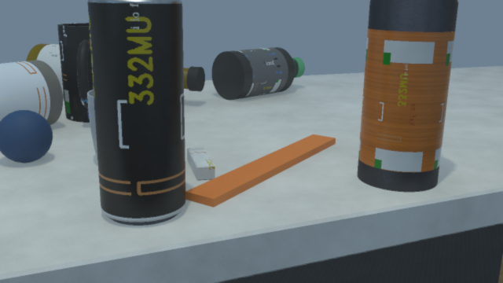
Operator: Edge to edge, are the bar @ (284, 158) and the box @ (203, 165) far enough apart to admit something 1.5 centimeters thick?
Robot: Nope.
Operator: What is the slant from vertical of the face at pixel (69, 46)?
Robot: 0 degrees.
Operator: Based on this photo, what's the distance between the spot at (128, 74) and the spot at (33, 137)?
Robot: 16.3 centimeters.
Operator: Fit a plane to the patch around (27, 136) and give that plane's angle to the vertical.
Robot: 13 degrees.
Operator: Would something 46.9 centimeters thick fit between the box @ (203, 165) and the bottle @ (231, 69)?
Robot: Nope.
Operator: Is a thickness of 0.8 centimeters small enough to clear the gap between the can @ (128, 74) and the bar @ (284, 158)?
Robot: Nope.
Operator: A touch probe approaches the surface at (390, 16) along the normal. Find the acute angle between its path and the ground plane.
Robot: 0 degrees.
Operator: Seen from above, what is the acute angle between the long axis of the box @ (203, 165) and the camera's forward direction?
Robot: 15 degrees.
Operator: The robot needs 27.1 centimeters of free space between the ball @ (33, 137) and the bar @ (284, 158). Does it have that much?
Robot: Nope.
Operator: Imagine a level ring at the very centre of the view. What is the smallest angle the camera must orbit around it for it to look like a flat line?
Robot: 15 degrees.
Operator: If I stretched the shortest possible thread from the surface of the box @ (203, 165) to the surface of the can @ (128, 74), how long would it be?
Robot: 3.8 centimeters.
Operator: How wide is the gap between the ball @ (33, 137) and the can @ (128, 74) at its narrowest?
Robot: 10.4 centimeters.
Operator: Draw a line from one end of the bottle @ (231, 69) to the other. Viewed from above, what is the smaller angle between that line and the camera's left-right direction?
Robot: 45 degrees.
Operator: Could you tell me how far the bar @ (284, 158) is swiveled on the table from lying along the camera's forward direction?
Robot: 33 degrees.
